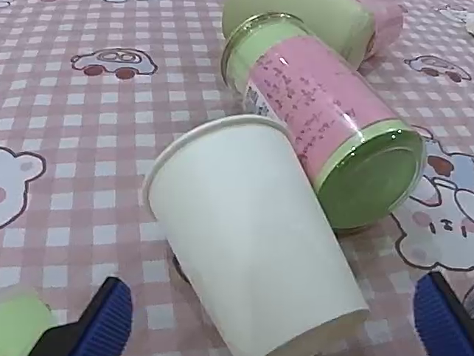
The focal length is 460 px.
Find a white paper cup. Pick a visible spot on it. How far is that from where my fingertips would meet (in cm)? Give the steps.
Where the fingertips would meet: at (270, 281), depth ≈ 13.1 cm
White paper cup: at (248, 233), depth ≈ 15.9 cm
Ahead = object depth - fingertip depth = 15.9 - 13.1 = 2.8 cm
Right of the fingertips ≈ -0.8 cm
Down from the fingertips ≈ -1.0 cm
Straight-line distance = sqrt(ahead^2 + right^2 + down^2) = sqrt(2.8^2 + (-0.8)^2 + (-1.0)^2) = 3.1 cm
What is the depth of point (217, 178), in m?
0.169
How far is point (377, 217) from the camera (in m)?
0.242
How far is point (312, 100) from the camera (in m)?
0.224
